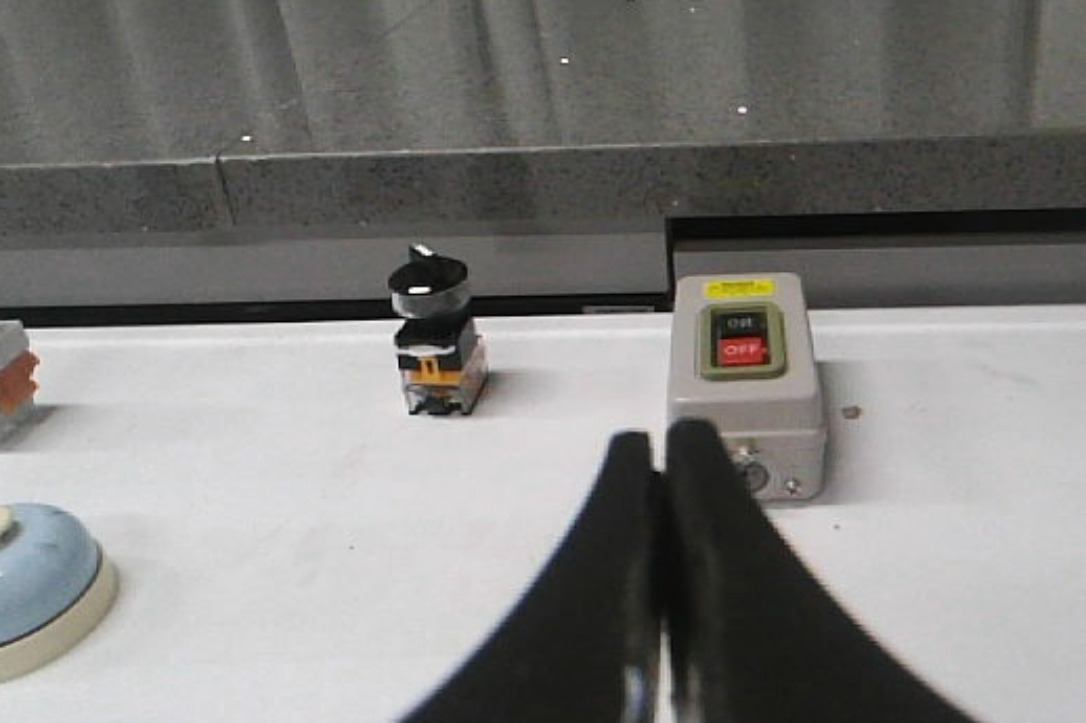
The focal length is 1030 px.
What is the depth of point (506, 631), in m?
0.074
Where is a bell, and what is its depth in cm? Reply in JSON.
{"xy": [34, 585], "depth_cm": 34.3}
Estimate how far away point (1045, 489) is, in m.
0.394
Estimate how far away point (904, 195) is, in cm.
49.3
